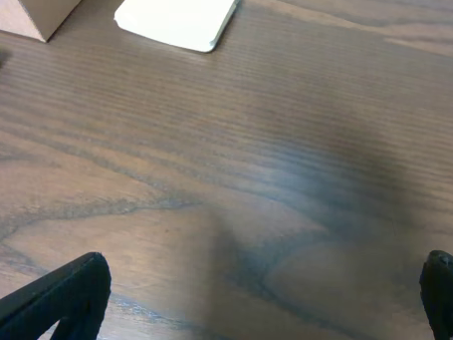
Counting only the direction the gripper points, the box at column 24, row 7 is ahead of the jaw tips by sixteen centimetres.
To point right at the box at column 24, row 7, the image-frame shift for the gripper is up.
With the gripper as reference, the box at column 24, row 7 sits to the left.
